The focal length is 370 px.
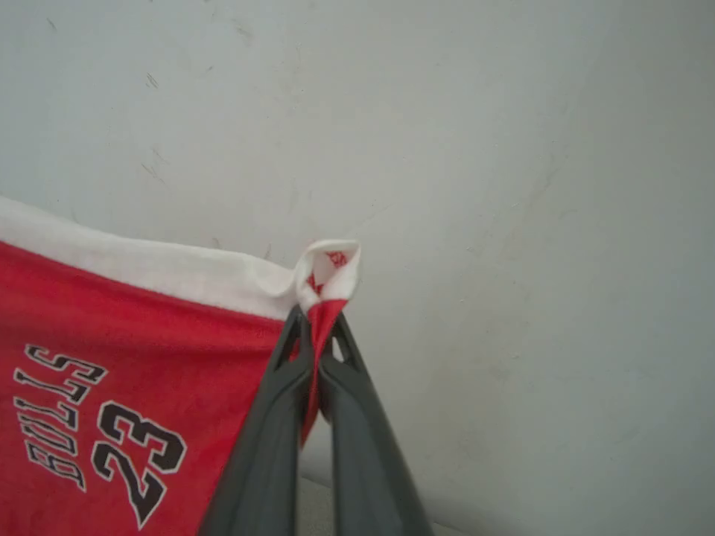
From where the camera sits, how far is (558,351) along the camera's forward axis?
1.273 feet

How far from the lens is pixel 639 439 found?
0.399 metres

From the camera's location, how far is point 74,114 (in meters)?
0.404

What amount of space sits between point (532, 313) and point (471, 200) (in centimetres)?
13.0

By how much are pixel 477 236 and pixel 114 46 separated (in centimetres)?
42.1

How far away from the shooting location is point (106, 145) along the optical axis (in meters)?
0.414

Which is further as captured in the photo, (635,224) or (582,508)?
(582,508)

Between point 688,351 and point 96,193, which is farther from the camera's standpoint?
point 96,193

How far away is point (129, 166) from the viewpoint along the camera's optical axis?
41.9 centimetres

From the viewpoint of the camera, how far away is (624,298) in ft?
1.173

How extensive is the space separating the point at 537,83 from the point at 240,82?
0.263 metres

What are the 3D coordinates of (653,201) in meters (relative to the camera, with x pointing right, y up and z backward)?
(0.242, 0.054, -0.326)

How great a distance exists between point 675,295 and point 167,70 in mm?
529

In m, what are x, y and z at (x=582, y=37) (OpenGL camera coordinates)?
(0.168, 0.172, -0.300)

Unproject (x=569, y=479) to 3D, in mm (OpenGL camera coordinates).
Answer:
(248, -247, -432)

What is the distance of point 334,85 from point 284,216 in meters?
0.134

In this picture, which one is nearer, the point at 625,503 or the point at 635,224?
the point at 635,224

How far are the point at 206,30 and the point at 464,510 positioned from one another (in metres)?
0.635

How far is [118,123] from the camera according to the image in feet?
1.322

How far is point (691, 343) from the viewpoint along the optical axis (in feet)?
1.171

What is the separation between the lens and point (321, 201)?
1.268ft
